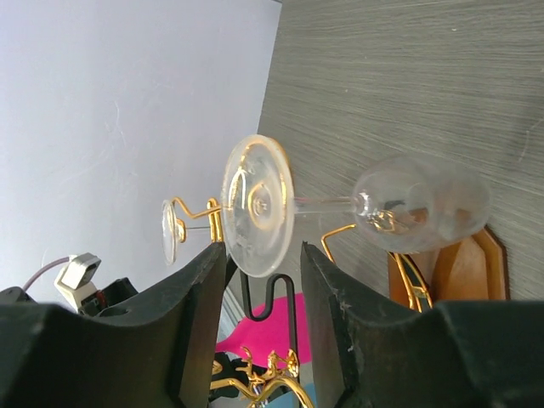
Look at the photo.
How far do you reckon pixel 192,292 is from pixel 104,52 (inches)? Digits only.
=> 27.6
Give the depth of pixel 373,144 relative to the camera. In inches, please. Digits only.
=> 18.5
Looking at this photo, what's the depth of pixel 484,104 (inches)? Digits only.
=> 13.3
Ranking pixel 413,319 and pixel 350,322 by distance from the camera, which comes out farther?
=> pixel 350,322
